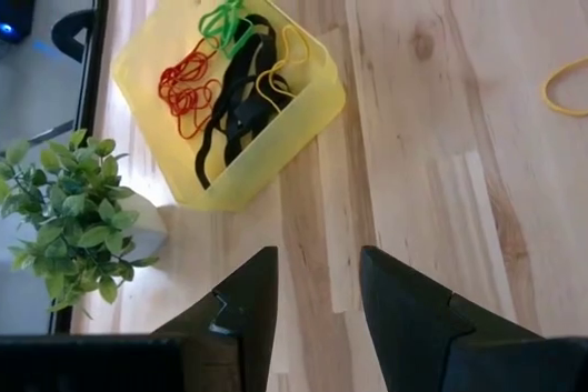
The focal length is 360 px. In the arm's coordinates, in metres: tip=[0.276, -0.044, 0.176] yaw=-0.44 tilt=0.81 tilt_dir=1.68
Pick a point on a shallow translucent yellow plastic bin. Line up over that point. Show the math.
Shallow translucent yellow plastic bin: at (168, 37)
Where the gripper would land: (431, 297)
Offset right in the picture ≈ -0.266 m
Offset up in the picture ≈ 0.321 m
Picture right, in the arm's axes = (cos(yaw), sin(yaw)) = (cos(-0.44), sin(-0.44)) = (0.905, -0.426)
Picture up, in the arm's axes = (-sin(yaw), cos(yaw)) = (0.426, 0.905)
Move = offset right × picture right + offset up × picture up = -0.266 × (0.905, -0.426) + 0.321 × (0.426, 0.905) = (-0.104, 0.404) m
New position = tip + move = (0.276, -0.044) + (-0.104, 0.404) = (0.172, 0.360) m
Length of the move = √((-0.104)² + 0.404²) = 0.417 m
Already lined up (within 0.02 m)? 0.417 ≥ 0.02, so no
